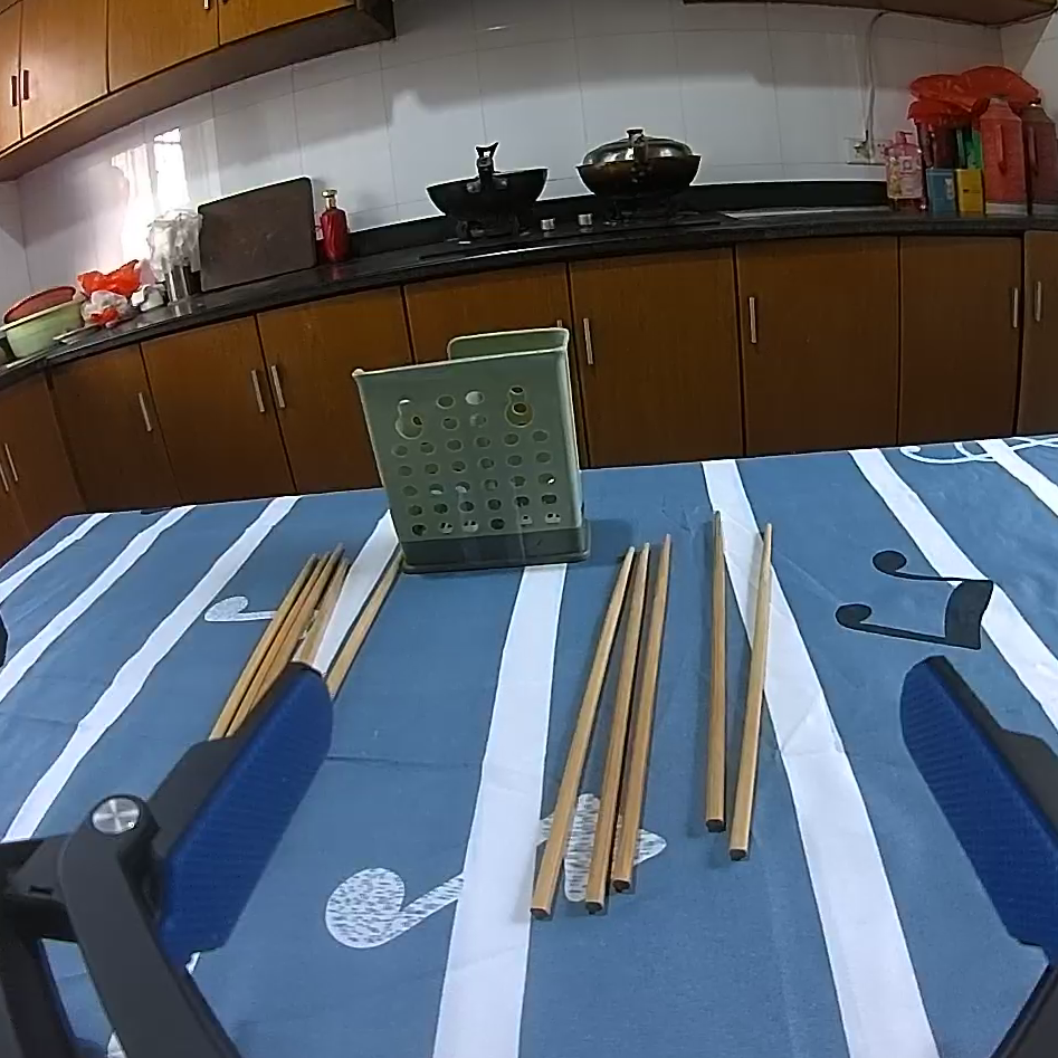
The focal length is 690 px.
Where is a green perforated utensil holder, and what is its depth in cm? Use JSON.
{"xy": [476, 453], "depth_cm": 42.0}
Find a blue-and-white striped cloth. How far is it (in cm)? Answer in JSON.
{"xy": [792, 1008], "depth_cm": 16.7}
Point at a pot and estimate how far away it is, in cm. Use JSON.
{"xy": [637, 165], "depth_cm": 157.0}
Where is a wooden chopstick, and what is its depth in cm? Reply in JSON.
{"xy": [619, 589], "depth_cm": 40.3}
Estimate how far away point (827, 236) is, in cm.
147.9
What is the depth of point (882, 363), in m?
1.601
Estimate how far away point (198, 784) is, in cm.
7.1
